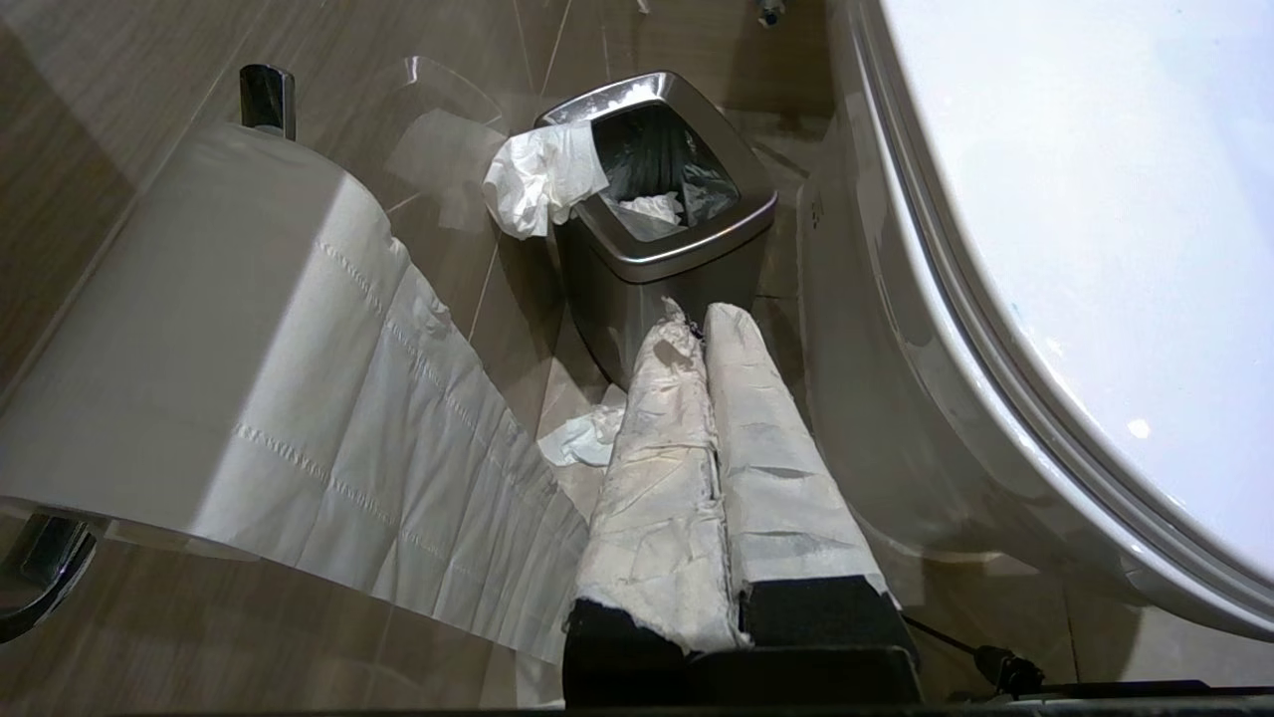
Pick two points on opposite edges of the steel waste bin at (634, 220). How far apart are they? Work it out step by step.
True size ≈ 21.2 cm
Edges: (560, 263), (754, 152)
Size in the image = √((754 − 560)² + (263 − 152)²) = 224 px
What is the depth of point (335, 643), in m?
0.38
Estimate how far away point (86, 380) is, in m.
0.13
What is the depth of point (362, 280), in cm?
18.3
